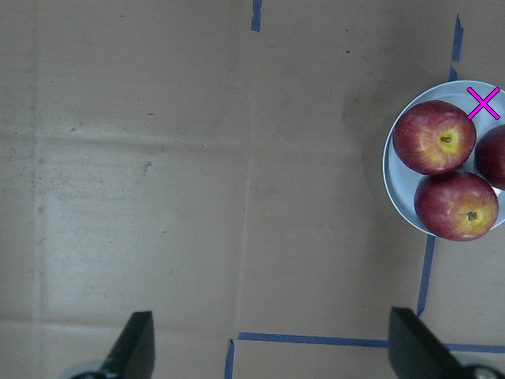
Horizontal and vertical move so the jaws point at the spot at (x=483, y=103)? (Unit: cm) 27.4 cm right / 11.3 cm up.
